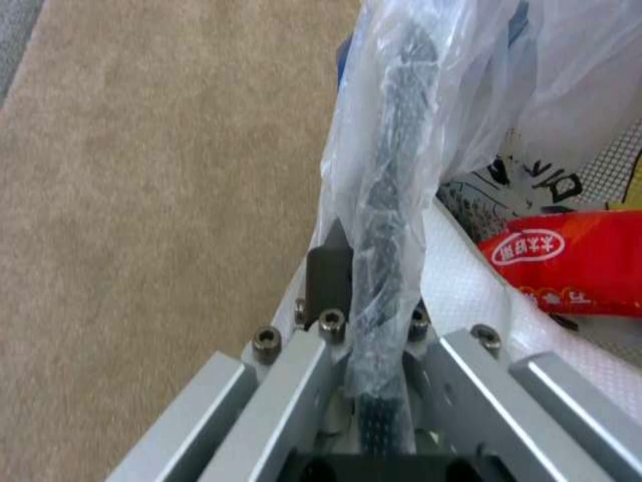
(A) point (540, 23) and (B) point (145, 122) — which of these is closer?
(A) point (540, 23)

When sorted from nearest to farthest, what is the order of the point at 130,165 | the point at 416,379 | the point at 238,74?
the point at 416,379
the point at 130,165
the point at 238,74

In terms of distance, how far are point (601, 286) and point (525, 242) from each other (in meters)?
0.044

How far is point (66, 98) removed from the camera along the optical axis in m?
0.491

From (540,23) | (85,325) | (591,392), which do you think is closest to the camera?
(591,392)

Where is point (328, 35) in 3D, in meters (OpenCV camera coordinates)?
(0.015, -0.298, 0.623)

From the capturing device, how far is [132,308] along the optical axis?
16.39 inches

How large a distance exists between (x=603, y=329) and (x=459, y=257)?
85 mm

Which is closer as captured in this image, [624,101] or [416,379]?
[416,379]

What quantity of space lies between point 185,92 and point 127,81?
90 millimetres

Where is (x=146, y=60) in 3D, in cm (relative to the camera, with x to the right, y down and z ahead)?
(-28.6, -22.6, 53.6)

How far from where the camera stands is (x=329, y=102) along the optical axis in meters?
0.570

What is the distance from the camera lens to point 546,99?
0.608ft

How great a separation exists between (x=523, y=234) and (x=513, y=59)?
9.2 centimetres

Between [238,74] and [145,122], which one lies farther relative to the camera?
[238,74]

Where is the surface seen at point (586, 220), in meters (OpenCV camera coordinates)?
(0.158, -0.010, 0.194)

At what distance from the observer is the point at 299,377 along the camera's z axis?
0.079 m

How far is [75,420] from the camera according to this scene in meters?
0.373

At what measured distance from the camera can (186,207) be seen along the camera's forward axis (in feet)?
1.540

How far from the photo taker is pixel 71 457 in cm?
36.5

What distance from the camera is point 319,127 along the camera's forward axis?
552 mm

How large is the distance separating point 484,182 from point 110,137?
19.80 inches

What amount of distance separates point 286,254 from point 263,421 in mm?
406
